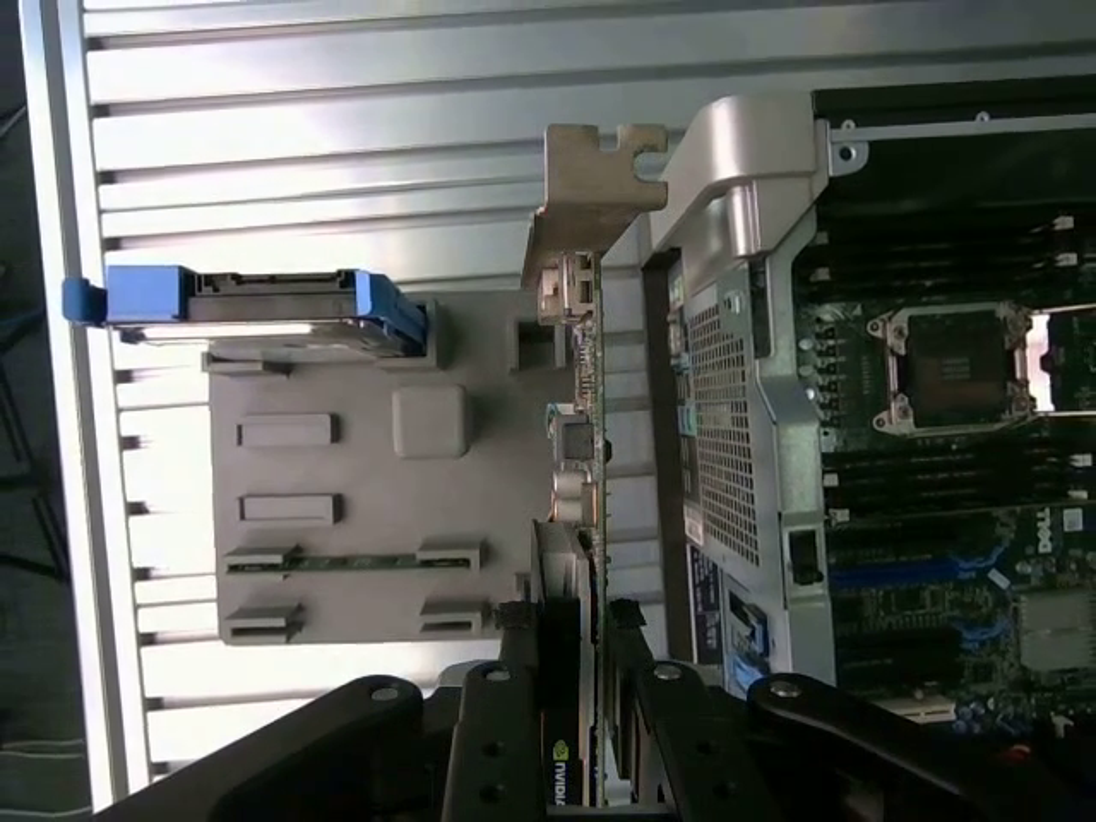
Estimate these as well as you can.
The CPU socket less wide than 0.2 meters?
yes

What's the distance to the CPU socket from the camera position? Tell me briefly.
Roughly 0.391 meters from the viewpoint.

